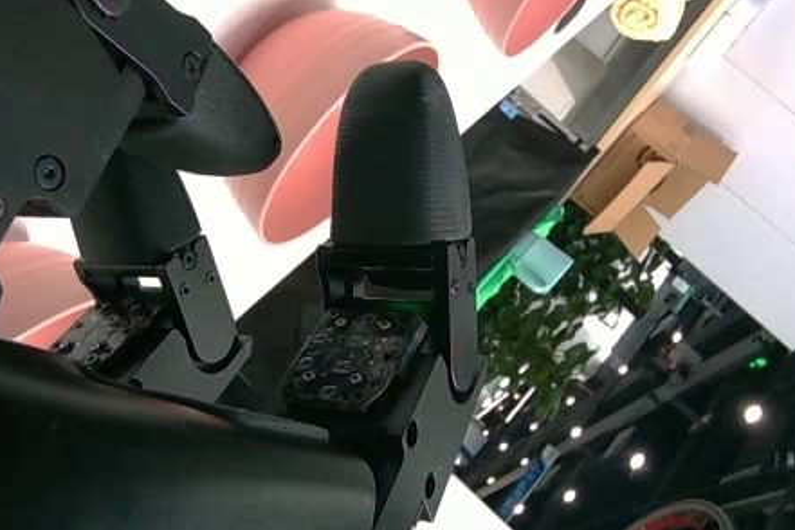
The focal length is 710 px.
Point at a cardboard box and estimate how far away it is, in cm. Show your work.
Location: (666, 157)
Edges: (595, 234), (700, 128)
Size in pixels = sqrt((700 - 595)**2 + (234 - 128)**2) = 149 px
True size ~ 48.0 cm
Distance = focal length * true size / size in pixels = 710 * 48.0 / 149 = 228.7 cm
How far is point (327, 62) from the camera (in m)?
0.300
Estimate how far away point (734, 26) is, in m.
2.055
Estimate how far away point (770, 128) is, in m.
2.148
